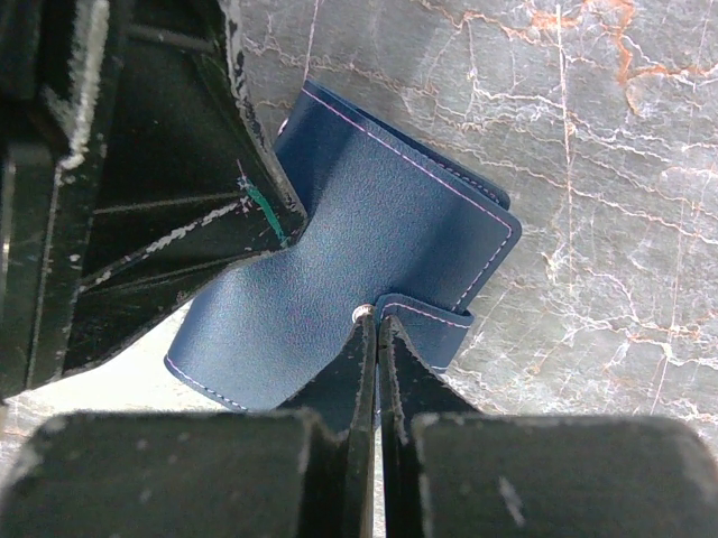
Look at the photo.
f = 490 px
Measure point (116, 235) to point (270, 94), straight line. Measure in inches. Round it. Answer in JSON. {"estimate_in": 3}
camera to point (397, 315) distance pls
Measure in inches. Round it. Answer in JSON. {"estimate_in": 6}
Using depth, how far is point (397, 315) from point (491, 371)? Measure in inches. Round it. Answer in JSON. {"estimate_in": 2}
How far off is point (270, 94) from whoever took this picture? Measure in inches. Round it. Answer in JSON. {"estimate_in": 6}
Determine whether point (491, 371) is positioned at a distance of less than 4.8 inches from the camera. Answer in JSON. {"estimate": false}
